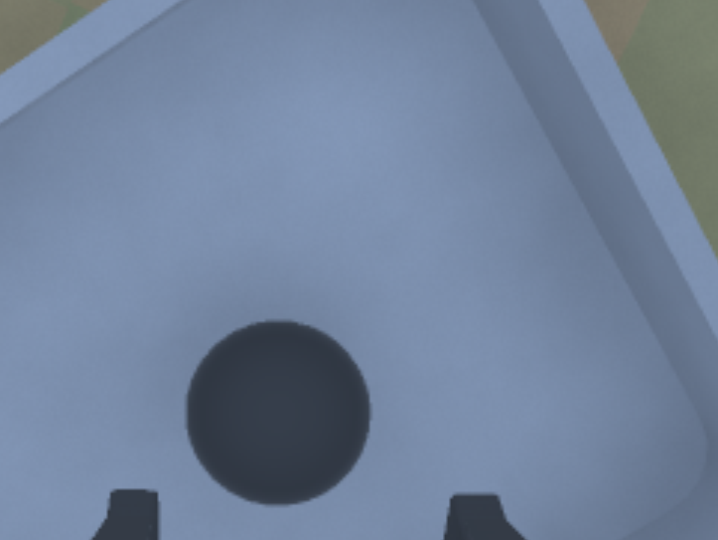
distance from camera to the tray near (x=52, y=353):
239 mm.
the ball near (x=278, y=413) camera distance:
210 mm.
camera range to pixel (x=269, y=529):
257 mm.
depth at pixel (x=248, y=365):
215 mm.
